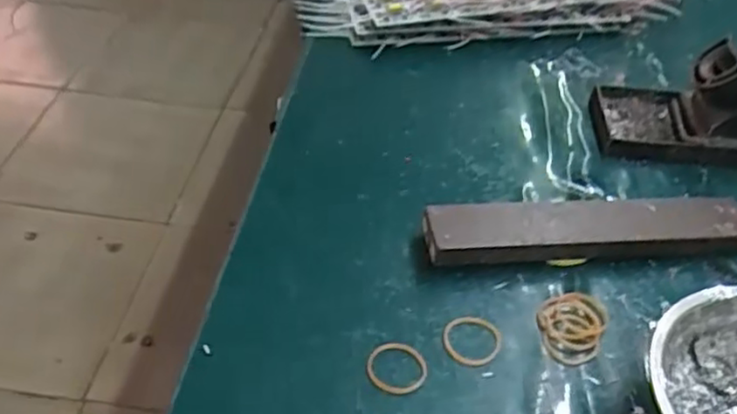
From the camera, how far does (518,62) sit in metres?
0.566

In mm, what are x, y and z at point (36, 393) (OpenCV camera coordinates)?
(-533, 299, 1119)

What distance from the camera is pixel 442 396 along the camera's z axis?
1.128ft

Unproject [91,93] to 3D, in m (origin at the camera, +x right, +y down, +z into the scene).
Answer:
(-0.676, -0.276, 1.702)

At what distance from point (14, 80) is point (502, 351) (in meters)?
1.651

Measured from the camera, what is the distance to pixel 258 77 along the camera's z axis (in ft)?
5.012

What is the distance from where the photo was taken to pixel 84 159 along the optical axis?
1.582 m

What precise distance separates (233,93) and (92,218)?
1.308 feet

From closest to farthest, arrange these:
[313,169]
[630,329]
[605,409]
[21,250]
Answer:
[605,409]
[630,329]
[313,169]
[21,250]

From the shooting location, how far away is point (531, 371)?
0.355m

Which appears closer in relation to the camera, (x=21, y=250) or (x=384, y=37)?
(x=384, y=37)

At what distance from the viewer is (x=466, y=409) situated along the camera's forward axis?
13.34 inches

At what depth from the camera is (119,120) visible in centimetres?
164.8

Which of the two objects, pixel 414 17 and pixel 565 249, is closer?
pixel 565 249

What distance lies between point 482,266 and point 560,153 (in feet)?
0.404

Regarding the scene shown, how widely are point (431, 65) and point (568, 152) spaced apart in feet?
0.453

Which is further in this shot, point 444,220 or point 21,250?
point 21,250

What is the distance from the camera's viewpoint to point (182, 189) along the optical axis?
150.1 cm

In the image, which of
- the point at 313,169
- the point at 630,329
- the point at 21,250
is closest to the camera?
the point at 630,329

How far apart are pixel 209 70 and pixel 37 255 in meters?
0.532

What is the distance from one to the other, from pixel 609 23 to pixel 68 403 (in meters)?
0.988

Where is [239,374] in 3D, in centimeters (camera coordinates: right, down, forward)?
(-6.4, 8.3, 34.6)

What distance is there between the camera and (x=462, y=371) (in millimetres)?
355
